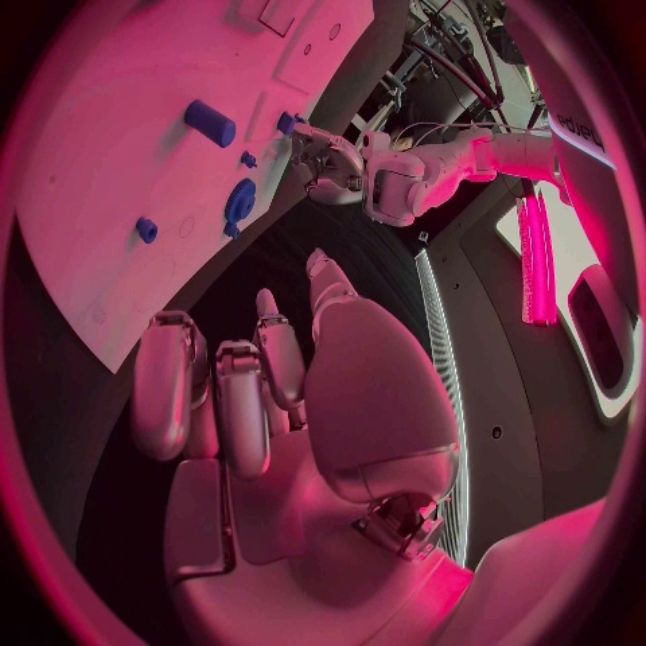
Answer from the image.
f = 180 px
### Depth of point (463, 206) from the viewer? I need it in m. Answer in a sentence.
The camera sees point (463, 206) at a depth of 2.22 m.

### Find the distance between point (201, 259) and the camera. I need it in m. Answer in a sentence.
The camera depth at point (201, 259) is 0.23 m.

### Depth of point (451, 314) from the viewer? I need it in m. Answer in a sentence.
Looking through the camera, point (451, 314) is about 1.65 m away.

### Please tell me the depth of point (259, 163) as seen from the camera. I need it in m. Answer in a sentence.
In camera coordinates, point (259, 163) has a depth of 0.22 m.

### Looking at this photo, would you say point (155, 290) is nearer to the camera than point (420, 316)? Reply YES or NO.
YES

